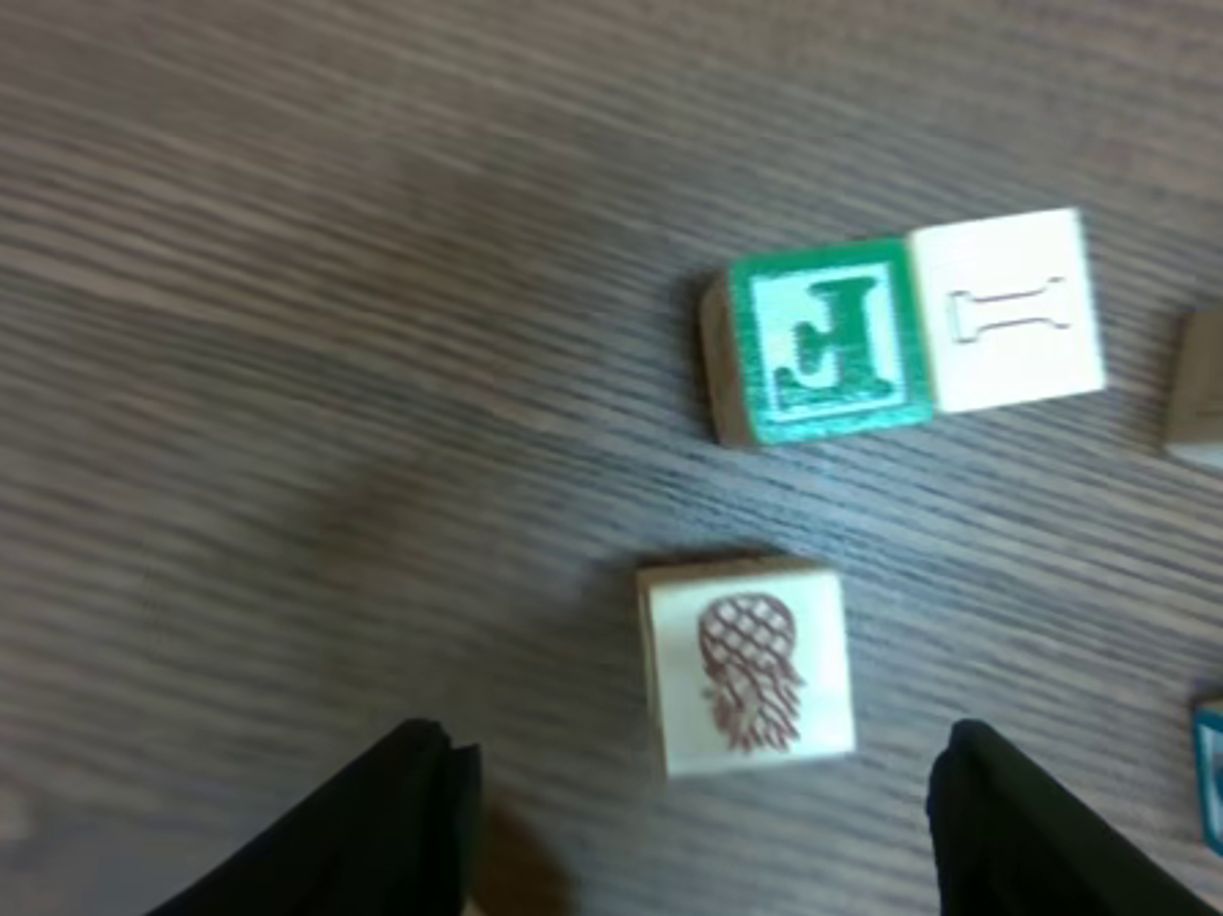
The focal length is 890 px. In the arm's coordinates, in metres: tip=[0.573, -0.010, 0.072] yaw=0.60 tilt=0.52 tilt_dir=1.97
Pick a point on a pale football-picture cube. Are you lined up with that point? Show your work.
Pale football-picture cube: at (739, 618)
Spot straight below the gripper: (622, 658)
Offset right in the picture ≈ 0.017 m
Offset up in the picture ≈ 0.012 m
Picture right, in the arm's axes = (cos(yaw), sin(yaw)) = (cos(0.60), sin(0.60)) = (0.825, 0.565)
Picture up, in the arm's axes = (-sin(yaw), cos(yaw)) = (-0.565, 0.825)
Move = offset right × picture right + offset up × picture up = 0.017 × (0.825, 0.565) + 0.012 × (-0.565, 0.825) = (0.007, 0.020) m
Goal = tip + move = (0.573, -0.010) + (0.007, 0.020) = (0.580, 0.010) m
Length of the move = √(0.007² + 0.020²) = 0.021 m
Lined up (within 0.02 m)? 0.021 ≥ 0.02, so no
